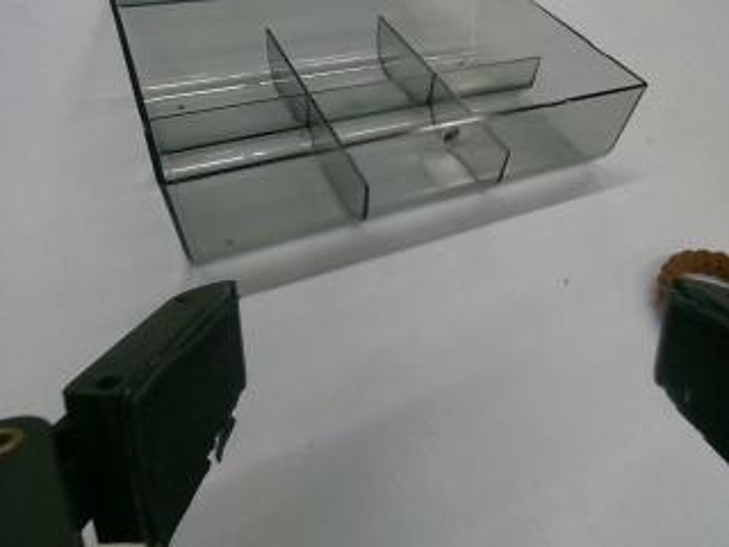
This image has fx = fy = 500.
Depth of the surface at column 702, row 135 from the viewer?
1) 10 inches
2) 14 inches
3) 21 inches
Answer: 1
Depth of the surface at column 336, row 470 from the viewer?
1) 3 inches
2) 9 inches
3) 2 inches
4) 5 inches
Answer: 4
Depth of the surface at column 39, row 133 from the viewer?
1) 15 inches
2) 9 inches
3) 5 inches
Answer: 2
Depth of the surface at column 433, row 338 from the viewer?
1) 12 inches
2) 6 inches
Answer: 2
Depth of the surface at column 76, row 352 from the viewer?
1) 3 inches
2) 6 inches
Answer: 2
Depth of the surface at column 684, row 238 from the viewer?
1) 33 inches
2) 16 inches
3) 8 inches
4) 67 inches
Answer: 3
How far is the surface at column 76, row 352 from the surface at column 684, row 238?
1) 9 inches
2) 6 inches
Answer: 1
